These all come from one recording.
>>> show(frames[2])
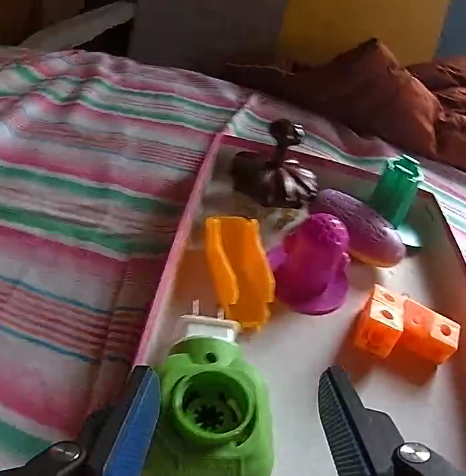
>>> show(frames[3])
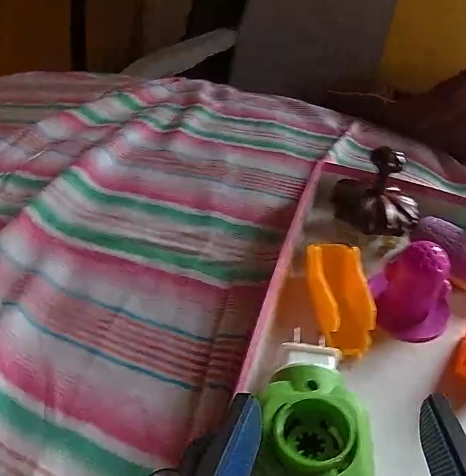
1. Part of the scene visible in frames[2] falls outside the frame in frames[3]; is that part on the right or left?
right
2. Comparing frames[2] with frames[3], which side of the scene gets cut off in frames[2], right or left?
left
